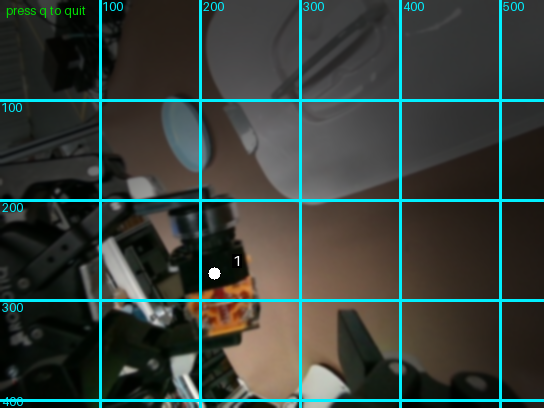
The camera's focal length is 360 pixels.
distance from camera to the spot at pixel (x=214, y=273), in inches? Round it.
7 inches

